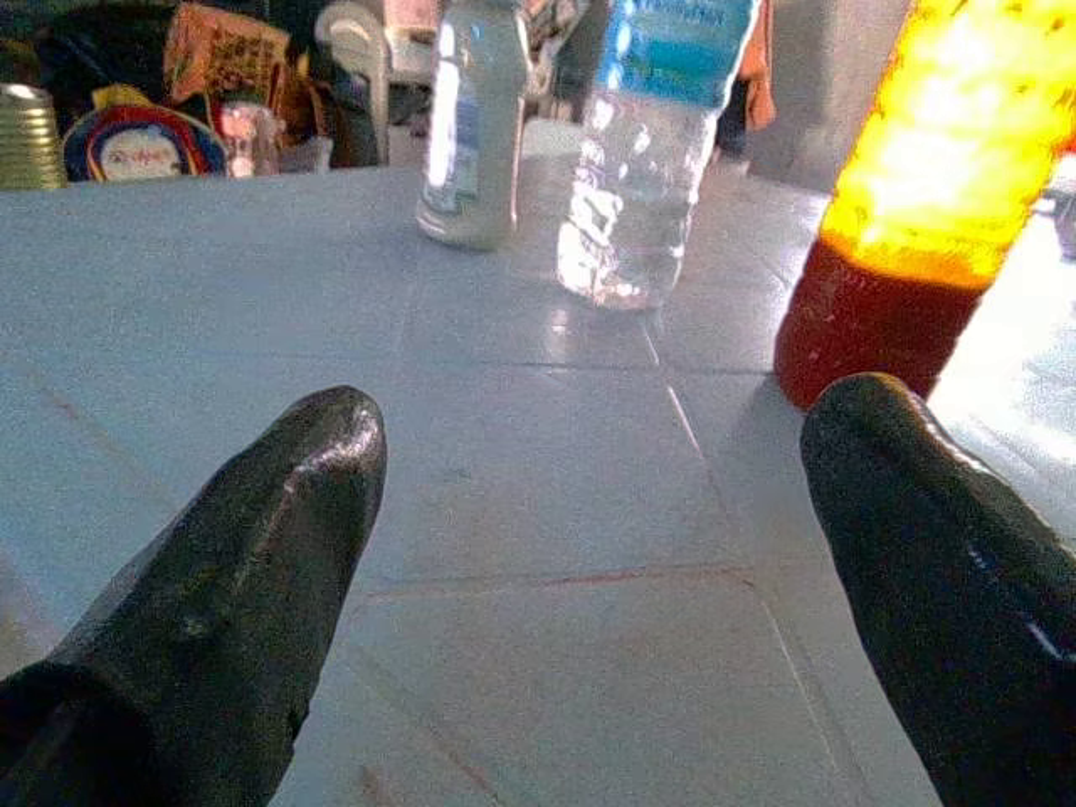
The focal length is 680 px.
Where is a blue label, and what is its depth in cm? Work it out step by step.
Location: (678, 54)
Edges: (606, 30), (742, 55)
Span in pixels = √((742 − 606)² + (55 − 30)²) = 138 px
Physical span ≈ 5.6 cm
Distance = focal length × physical span ÷ span in pixels = 680 × 5.6 ÷ 138 = 27.6 cm
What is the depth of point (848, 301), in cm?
24.7
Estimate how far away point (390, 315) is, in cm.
28.4
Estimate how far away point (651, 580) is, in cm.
17.4
